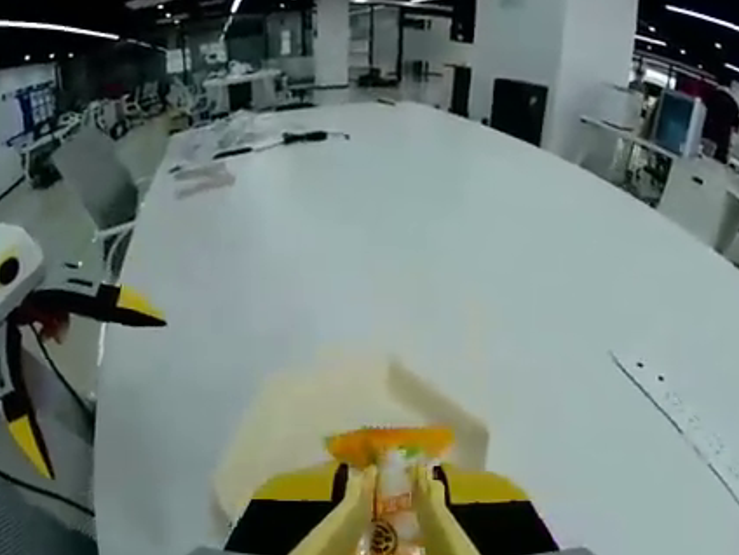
The distance between the lens and the long strip at (x=692, y=430) is 26.4 cm.
Comparing the orange snack packet at (x=387, y=442) with the surface at (x=603, y=348), the nearer to the camera is the orange snack packet at (x=387, y=442).
The picture puts the surface at (x=628, y=452) at a depth of 26.2 cm.
Seen from the camera, the surface at (x=563, y=397) lies at a depth of 32.7 cm.
From the camera's viewpoint, the farther of the surface at (x=480, y=96) and the surface at (x=619, y=100) is the surface at (x=480, y=96).
